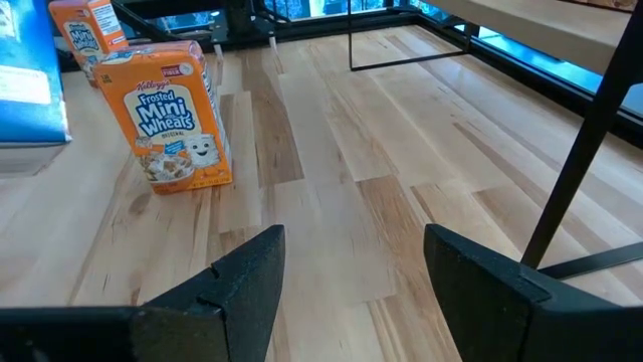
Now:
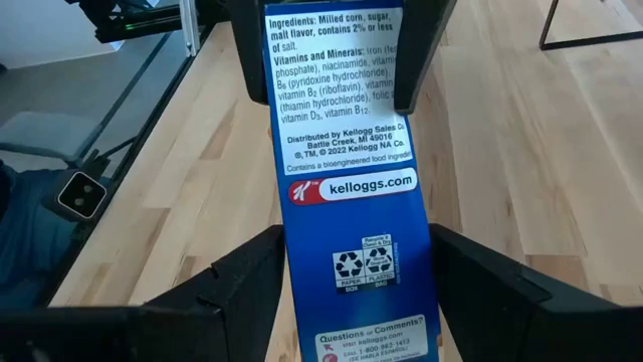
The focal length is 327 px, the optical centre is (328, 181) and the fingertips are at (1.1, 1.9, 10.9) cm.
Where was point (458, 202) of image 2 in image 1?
[299, 162]
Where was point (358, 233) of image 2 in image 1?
out of view
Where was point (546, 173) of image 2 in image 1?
[363, 132]
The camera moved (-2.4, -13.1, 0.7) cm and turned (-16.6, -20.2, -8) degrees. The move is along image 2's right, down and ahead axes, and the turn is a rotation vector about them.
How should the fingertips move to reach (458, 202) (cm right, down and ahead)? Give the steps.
In image 1: (299, 162)
Lens distortion: small
Corrected for the turn = (299, 162) rotated by (16.6, 20.2, 8) degrees = (429, 64)
Parallax in y = 64 − 202 = -138 px
Pixels from centre = 64 − 181 = -117 px
Depth = (focal length × move down − pixels from centre × move ahead) / parallax = (327 × (-13.1) − (-117) × 0.7) / (-138) = (-4283.7 − (-81.9)) / (-138) = -4201.8 / (-138) = 30.4 cm
Right of the camera = (x − centre x) × depth / focal length = (458 − 328) × 30.4 / 327 = 12.1 cm
Down from the camera = (y − centre y) × depth / focal length = (202 − 181) × 30.4 / 327 = 2.0 cm
Offset = (right, down, depth) − fingertips = (12.1, 2.0, 30.4) − (1.1, 1.9, 10.9) = (11.0, 0.1, 19.5) cm
Between the fingers? no
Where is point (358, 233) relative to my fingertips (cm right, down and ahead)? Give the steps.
In image 1: out of view, so can't triangulate
Depth by eye ≈ 8.5 cm
Right of the camera = (x − centre x) × depth / focal length = (358 − 328) × 8.5 / 327 = 0.8 cm
Down from the camera = (y − centre y) × depth / focal length = (233 − 181) × 8.5 / 327 = 1.4 cm
Offset = (right, down, depth) − fingertips = (0.8, 1.4, 8.5) − (1.1, 1.9, 10.9) = (-0.3, -0.5, -2.4) cm
Between the fingers? maybe
